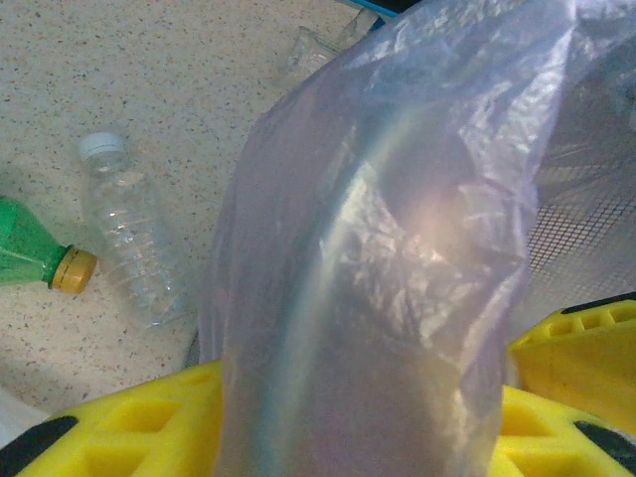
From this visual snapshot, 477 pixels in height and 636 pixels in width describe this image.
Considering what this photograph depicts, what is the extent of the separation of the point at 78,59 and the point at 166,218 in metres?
0.156

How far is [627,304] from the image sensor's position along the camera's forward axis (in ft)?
0.513

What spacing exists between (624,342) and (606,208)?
73 mm

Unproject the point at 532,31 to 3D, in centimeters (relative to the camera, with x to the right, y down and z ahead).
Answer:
(3.9, -3.7, 6.9)

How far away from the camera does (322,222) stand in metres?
0.060

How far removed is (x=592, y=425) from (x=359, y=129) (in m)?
0.060

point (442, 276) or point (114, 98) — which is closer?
point (442, 276)

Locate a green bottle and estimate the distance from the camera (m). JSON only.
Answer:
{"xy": [29, 260], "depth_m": 0.245}

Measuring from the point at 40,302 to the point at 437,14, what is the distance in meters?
0.313

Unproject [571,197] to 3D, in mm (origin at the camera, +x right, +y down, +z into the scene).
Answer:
(129, -21, 194)

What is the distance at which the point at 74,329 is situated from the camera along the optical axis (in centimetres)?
28.0

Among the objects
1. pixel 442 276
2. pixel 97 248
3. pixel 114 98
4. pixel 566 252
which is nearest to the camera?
pixel 442 276

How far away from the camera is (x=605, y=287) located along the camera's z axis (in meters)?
0.207

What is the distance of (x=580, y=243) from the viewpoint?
206mm

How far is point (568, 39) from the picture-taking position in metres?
0.068

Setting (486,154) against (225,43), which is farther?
(225,43)

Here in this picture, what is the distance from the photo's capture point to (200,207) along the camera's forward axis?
13.46 inches

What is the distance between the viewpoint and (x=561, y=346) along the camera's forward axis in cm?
15.5

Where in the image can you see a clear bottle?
[129, 238]
